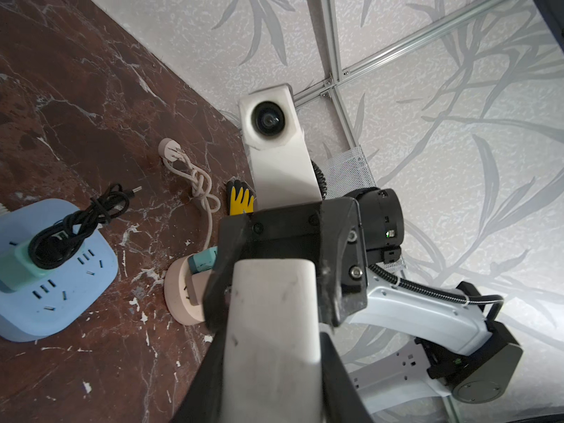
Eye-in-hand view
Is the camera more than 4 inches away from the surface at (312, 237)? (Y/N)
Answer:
Y
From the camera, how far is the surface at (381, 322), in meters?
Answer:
about 0.294 meters
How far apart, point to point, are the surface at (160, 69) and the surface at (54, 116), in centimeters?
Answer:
about 30.7 centimeters
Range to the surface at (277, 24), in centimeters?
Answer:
about 59.5 centimeters
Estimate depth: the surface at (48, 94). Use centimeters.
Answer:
about 27.5 centimeters
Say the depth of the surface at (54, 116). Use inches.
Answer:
about 10.8 inches
